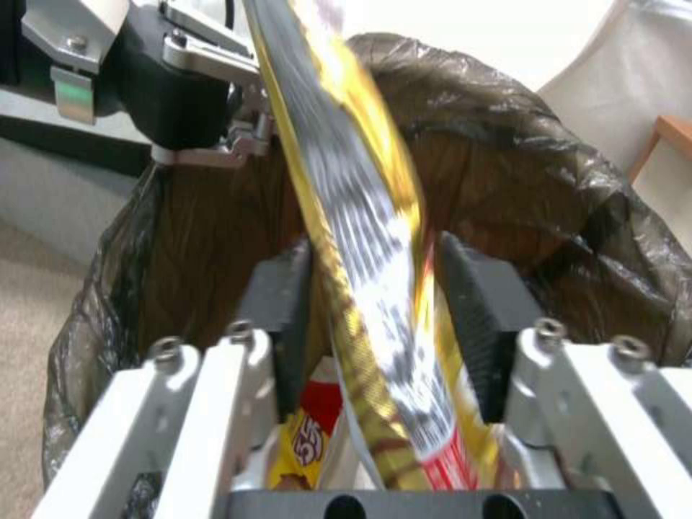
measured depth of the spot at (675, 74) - 388 mm
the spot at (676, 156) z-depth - 395 mm
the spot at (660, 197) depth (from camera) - 408 mm
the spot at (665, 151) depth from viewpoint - 409 mm
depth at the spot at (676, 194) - 388 mm
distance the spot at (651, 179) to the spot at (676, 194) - 40 mm
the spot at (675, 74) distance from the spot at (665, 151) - 64 mm
